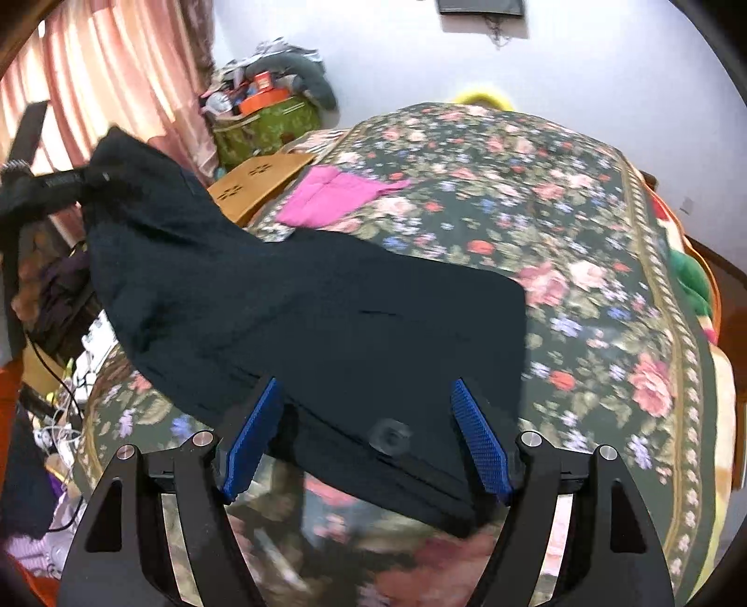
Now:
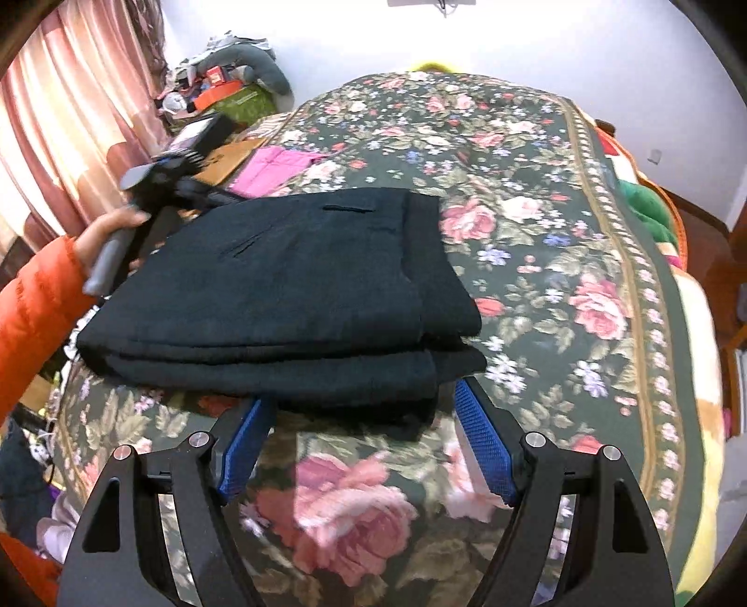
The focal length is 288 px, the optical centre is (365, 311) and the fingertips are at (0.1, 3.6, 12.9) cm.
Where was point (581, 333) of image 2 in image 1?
[637, 410]
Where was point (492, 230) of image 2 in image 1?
[563, 297]
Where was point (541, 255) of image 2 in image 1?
[607, 330]
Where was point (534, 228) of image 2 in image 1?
[599, 298]
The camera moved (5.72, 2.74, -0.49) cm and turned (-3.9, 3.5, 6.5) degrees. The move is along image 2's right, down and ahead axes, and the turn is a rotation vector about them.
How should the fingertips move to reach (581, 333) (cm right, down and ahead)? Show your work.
Match in image 1: (637, 410)
Lens distortion: too large to triangulate
Estimated depth: about 15.5 cm
Right of the camera: about 14.8 cm
Down from the camera: about 1.5 cm
Offset = (right, down, depth) - fingertips = (14.8, 1.5, 15.5) - (0.1, 3.6, 12.9) = (14.7, -2.1, 2.6) cm
Between the fingers? no
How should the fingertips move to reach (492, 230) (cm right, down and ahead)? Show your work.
Match in image 1: (563, 297)
Lens distortion: too large to triangulate
Estimated depth: about 25.4 cm
Right of the camera: about 12.4 cm
Down from the camera: about -7.9 cm
Offset = (right, down, depth) - fingertips = (12.4, -7.9, 25.4) - (0.1, 3.6, 12.9) = (12.3, -11.5, 12.5) cm
Between the fingers? no
